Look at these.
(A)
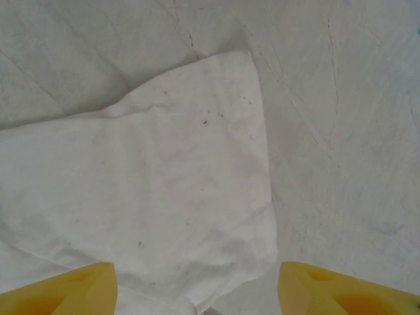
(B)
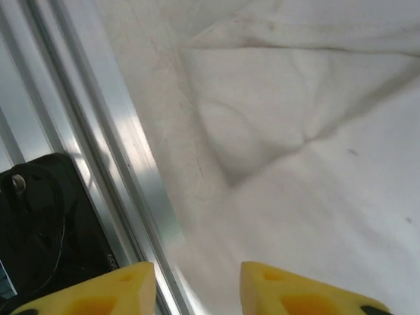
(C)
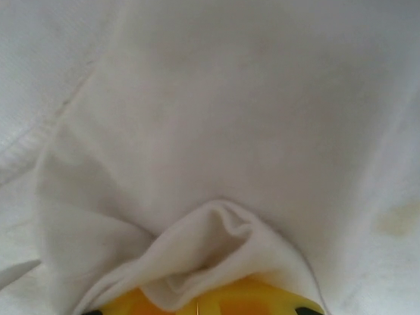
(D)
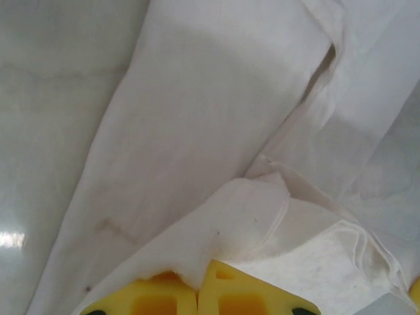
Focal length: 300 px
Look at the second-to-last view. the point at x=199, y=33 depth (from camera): 2.5 in
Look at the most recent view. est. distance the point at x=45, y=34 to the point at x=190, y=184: 4.3 in
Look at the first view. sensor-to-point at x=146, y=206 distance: 7.7 in
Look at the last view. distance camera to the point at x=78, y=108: 5.3 in
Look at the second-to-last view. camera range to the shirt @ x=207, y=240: 3.1 in
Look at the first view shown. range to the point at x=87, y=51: 6.3 in
